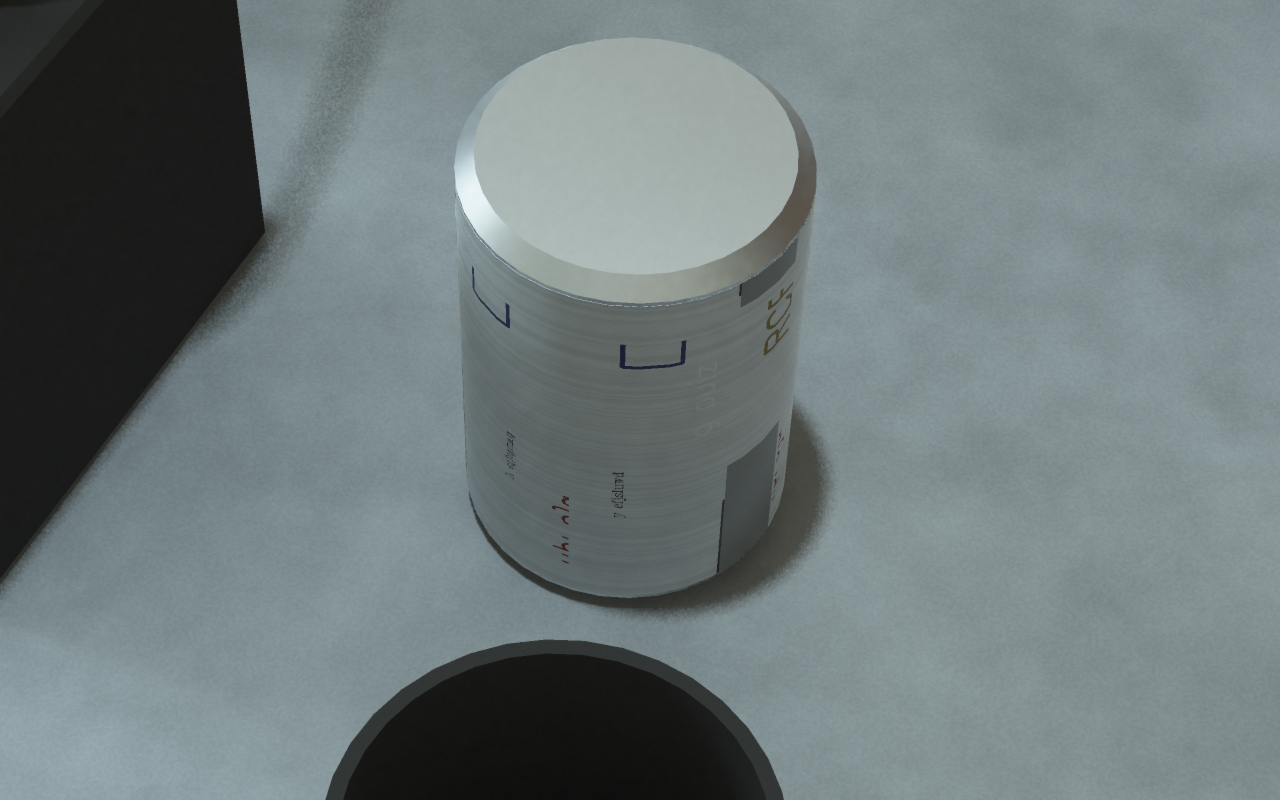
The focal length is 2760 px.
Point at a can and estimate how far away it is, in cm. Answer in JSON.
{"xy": [630, 310], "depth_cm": 54.2}
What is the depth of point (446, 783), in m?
0.515
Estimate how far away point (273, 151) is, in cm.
70.8
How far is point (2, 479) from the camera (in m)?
0.605
